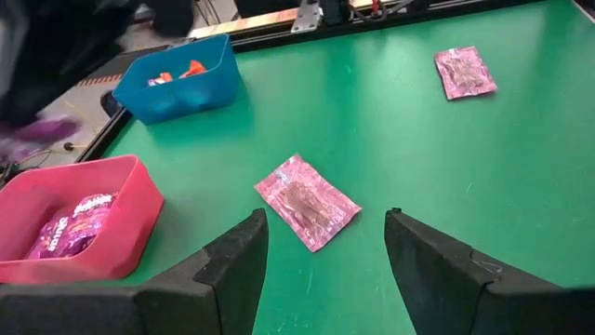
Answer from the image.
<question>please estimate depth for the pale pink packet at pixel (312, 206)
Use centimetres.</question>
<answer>About 30.8 centimetres.</answer>
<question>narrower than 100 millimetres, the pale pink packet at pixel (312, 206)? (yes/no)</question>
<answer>yes</answer>
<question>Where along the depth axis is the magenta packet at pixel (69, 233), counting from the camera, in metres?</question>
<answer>That's 0.354 metres.</answer>
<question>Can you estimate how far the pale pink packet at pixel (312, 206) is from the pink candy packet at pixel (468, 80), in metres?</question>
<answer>I'd say 0.254 metres.</answer>
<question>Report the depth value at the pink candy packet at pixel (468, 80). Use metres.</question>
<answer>It's roughly 0.372 metres from the lens.</answer>
